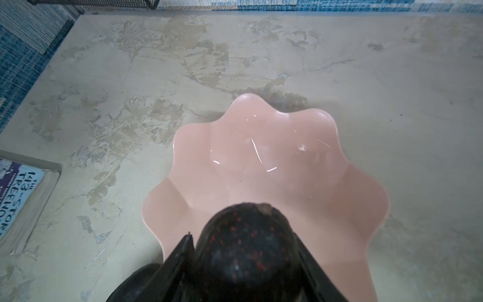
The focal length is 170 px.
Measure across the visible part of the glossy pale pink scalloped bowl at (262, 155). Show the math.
True span ~ 23.8 cm
Edge pixels: (172, 167), (384, 217)
Span in the image = sqrt((384 - 172)**2 + (217 - 167)**2) = 218 px
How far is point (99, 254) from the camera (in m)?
0.257
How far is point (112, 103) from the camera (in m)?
0.351
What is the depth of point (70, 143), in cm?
33.6
